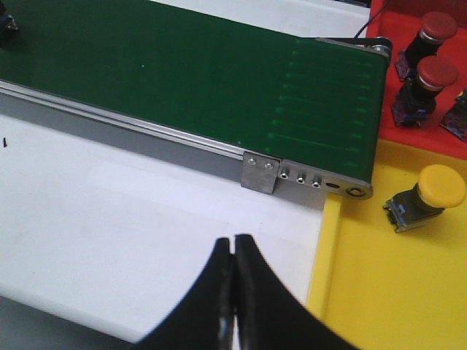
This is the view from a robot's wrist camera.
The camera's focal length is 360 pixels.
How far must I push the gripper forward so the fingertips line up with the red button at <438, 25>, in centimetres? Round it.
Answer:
31cm ahead.
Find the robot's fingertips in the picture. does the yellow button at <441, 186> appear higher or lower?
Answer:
The yellow button at <441, 186> is higher in the picture.
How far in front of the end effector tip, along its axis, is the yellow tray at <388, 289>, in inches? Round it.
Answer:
7in from the fingertips.
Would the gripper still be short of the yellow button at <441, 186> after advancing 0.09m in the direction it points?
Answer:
yes
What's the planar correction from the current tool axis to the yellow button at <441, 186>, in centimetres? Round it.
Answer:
The gripper should go 17cm right and 5cm down.
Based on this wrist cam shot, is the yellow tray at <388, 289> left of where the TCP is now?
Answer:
no
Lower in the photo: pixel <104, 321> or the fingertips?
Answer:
Pixel <104, 321> is lower in the photo.
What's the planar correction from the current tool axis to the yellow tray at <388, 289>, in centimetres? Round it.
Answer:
Move 14cm right and 15cm down.
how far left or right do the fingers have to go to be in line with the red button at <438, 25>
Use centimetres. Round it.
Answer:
21cm right, roughly.
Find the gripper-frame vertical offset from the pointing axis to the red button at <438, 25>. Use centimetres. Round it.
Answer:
Shift 8cm up.
